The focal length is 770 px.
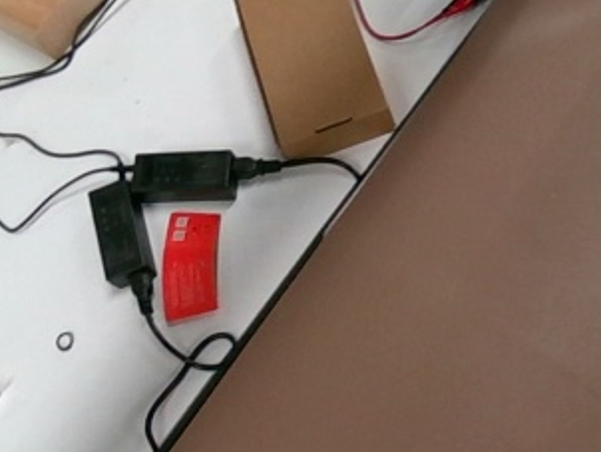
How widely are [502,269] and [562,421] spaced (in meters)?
0.153

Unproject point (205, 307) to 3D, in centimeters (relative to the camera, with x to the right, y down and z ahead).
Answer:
(-9.0, 8.0, 75.4)

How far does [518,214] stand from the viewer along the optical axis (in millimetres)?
738

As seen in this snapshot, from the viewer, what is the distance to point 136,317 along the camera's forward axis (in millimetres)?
787

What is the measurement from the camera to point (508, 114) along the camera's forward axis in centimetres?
78.2

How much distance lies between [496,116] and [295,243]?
0.242 meters

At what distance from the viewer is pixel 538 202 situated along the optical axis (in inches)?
29.02

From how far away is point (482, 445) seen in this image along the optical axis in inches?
26.09

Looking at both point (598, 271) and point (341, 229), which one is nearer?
point (598, 271)

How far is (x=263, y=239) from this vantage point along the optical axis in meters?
0.777

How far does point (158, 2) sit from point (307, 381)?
48.2 centimetres

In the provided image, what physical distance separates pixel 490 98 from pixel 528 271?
19.2cm

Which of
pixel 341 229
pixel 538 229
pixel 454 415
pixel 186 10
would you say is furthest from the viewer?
pixel 186 10

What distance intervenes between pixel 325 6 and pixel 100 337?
39.9 cm

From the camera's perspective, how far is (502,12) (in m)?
0.829

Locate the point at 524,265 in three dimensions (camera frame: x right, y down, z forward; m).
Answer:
(0.213, 0.037, 0.717)

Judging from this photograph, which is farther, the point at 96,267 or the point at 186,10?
the point at 186,10

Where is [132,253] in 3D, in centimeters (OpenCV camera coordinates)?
(-16.4, 2.9, 78.2)

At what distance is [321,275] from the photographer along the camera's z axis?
0.768 metres

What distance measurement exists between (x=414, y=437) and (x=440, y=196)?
240 millimetres

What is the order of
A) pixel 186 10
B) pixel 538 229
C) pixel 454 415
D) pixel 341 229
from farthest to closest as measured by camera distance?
pixel 186 10 > pixel 341 229 > pixel 538 229 > pixel 454 415

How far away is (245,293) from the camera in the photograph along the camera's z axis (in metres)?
0.759

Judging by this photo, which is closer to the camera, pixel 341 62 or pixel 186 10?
pixel 341 62
